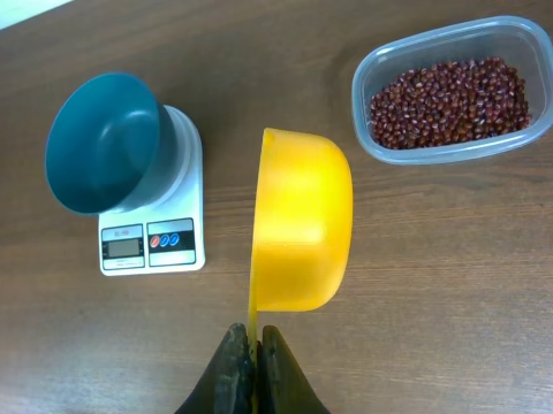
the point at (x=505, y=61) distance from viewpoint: 13.9 inches
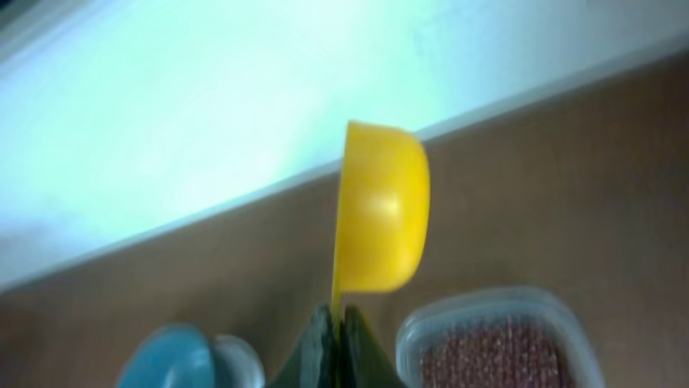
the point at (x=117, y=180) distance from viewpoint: 23.6 inches
